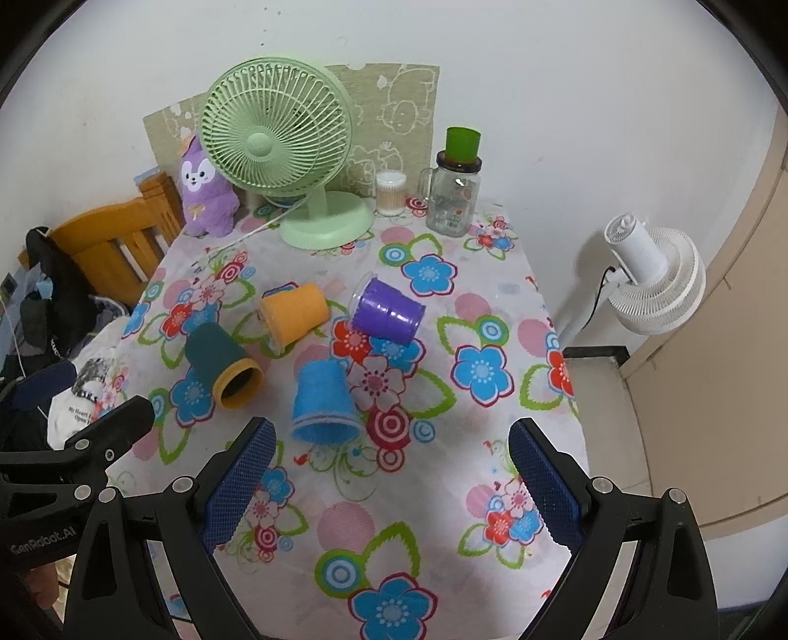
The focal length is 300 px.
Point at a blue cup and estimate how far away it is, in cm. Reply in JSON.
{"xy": [324, 407], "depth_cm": 26.3}
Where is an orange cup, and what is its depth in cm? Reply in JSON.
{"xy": [291, 314], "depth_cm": 33.9}
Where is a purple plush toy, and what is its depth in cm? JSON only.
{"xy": [209, 196], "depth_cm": 45.3}
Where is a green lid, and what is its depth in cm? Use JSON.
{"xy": [461, 141], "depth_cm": 37.2}
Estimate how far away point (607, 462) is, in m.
0.95
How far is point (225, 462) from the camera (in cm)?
7.9
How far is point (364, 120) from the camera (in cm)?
45.2
